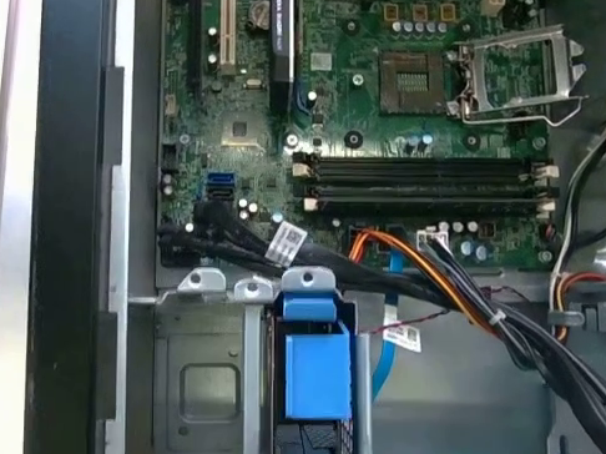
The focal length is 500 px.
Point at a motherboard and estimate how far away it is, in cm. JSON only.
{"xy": [316, 75], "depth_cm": 31.7}
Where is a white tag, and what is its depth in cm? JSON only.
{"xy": [288, 241], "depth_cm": 23.3}
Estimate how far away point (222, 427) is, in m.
0.307
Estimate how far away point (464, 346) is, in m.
0.321
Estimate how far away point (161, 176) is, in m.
0.297
